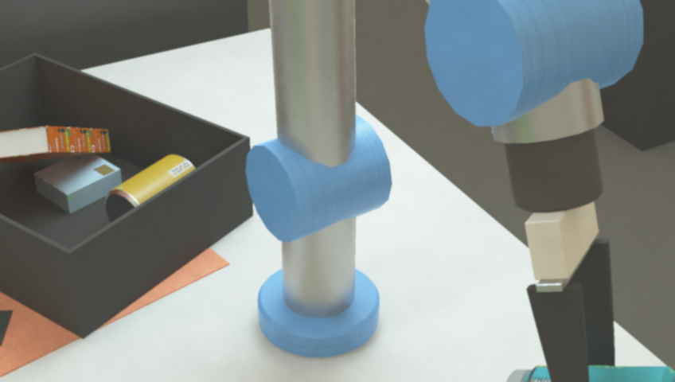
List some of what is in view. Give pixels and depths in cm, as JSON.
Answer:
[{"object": "box", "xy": [77, 181], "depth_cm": 138.2}]

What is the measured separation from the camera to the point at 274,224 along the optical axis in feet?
3.589

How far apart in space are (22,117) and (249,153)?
0.566 m

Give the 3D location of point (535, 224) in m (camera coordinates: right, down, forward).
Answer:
(0.142, 0.024, 0.750)

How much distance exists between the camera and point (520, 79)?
69.7cm

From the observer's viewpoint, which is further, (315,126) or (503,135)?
(315,126)

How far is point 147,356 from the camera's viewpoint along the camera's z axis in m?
1.155

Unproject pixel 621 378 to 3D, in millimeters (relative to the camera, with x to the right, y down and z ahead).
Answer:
(217, 144, 802)

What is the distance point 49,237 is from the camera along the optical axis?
1.329 meters

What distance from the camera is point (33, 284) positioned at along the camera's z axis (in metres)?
1.185

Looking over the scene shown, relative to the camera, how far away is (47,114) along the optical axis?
1.548 metres

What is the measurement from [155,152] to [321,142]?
0.460 meters

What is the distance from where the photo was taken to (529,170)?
2.488 feet

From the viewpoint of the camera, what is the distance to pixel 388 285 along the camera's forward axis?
4.143 ft

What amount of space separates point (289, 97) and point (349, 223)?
0.537 ft

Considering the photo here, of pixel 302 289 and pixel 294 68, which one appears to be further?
pixel 302 289

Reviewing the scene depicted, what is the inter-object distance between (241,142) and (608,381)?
0.631 metres

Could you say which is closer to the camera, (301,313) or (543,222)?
(543,222)
